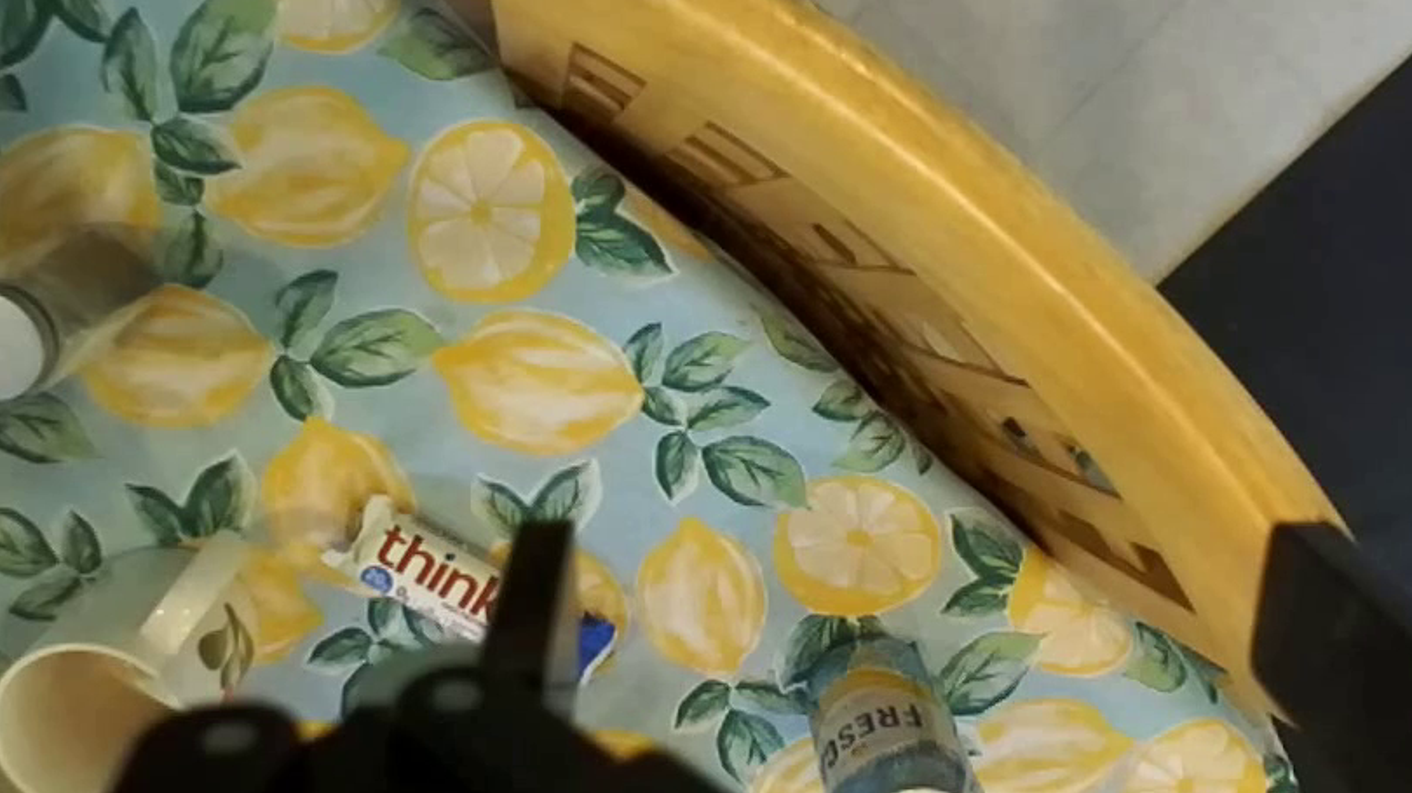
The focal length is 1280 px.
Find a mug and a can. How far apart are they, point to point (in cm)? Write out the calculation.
Mug: at (110, 671), depth ≈ 55.3 cm
Can: at (884, 732), depth ≈ 54.2 cm
Gap in the image plane ≈ 33.4 cm
Depth gap = 55.3 − 54.2 = 1.1 cm
Total distance = √(gap in the image plane² + depth gap²) = √(33.4² + 1.1²) = 33.4 cm
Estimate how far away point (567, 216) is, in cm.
55.9
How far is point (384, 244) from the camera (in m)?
0.557
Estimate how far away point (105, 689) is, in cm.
55.3
